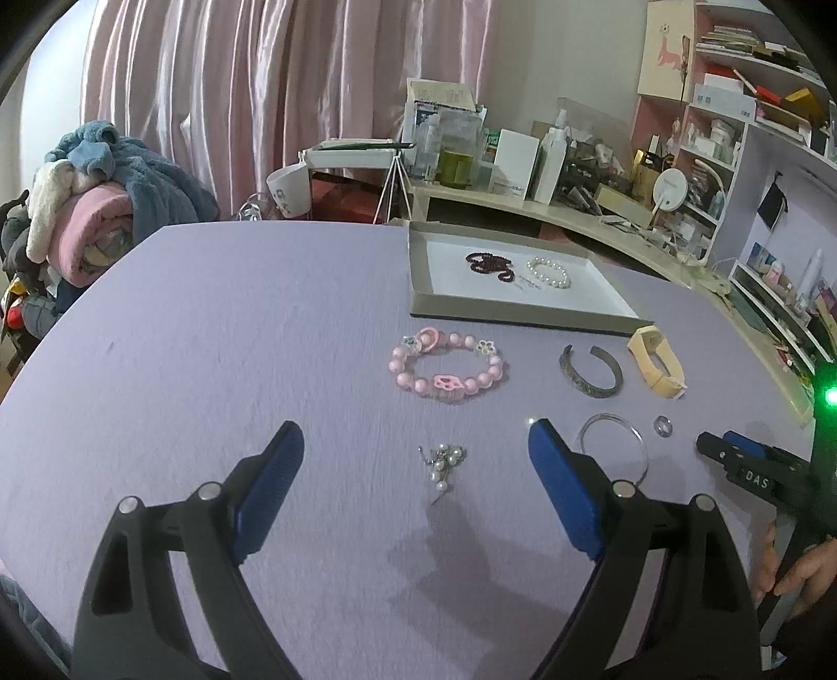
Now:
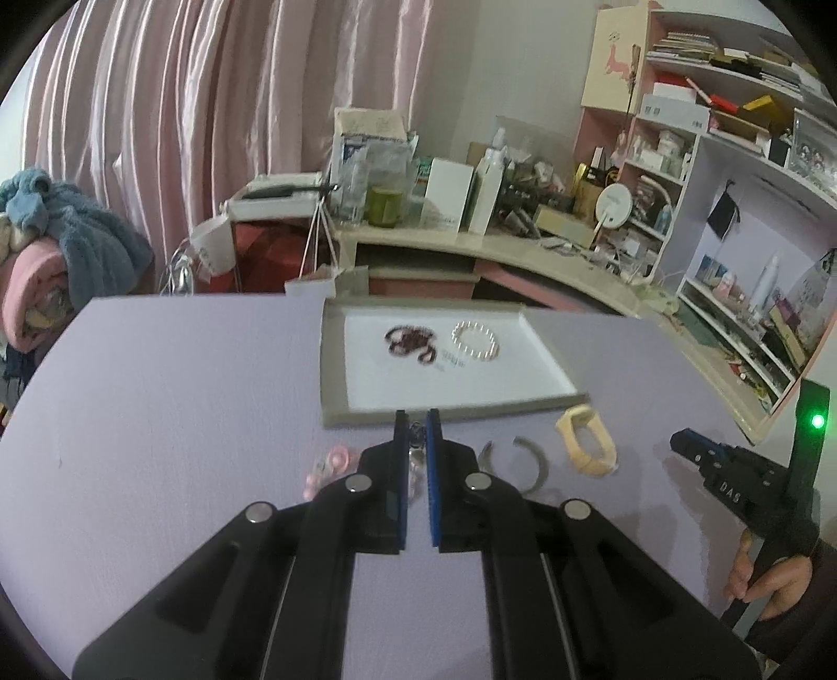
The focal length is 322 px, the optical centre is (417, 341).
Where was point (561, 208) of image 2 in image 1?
[620, 190]
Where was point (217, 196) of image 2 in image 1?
[288, 158]
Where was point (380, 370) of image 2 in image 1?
[463, 280]
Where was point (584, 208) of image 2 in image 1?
[642, 192]
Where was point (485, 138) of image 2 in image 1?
[547, 118]
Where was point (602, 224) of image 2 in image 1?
[659, 206]
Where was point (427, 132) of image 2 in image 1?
[492, 110]
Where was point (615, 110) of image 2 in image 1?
[670, 98]
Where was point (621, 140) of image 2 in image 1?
[676, 127]
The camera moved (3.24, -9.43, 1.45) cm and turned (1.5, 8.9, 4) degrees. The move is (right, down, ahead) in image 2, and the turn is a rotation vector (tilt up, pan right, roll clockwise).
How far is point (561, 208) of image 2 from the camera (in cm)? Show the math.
In image 1: (620, 190)
Lens distortion: too large to triangulate
Depth by eye ≈ 105.2 cm
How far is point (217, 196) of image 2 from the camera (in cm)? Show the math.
In image 1: (288, 158)
Lens distortion: too large to triangulate
Depth by eye ≈ 80.0 cm
